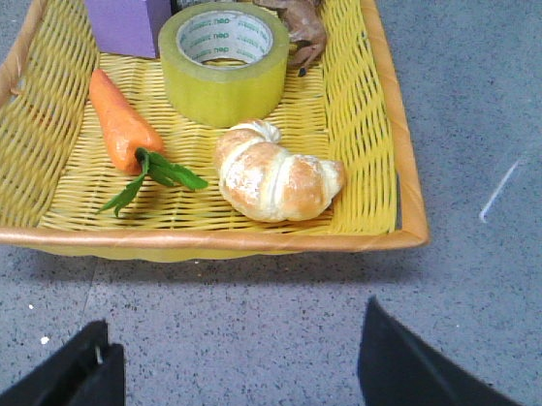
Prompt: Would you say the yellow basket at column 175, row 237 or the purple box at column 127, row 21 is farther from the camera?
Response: The purple box

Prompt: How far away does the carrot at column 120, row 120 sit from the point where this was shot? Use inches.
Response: 14.1 inches

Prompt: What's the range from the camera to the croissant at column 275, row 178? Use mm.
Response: 313 millimetres

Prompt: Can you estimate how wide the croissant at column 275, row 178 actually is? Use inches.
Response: 2.0 inches

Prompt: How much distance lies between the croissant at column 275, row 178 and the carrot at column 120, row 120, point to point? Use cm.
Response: 13.0 centimetres

